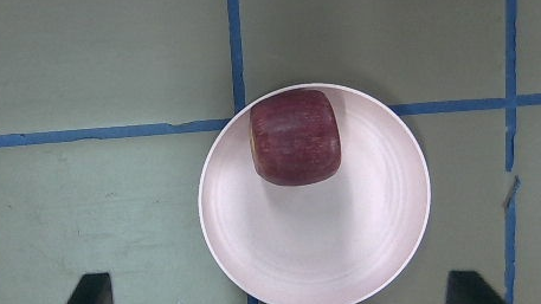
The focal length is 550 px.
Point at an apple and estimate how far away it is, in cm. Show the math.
Pixel: (295, 146)
Edge pixels: (286, 91), (302, 185)
Apparent size = √((302 - 286)² + (185 - 91)²) = 95 px
True size ≈ 7.2 cm
Depth = focal length × true size / apparent size = 550 × 7.2 / 95 = 41.7 cm
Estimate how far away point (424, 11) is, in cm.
47.2
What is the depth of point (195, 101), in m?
0.475
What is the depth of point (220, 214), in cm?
47.9
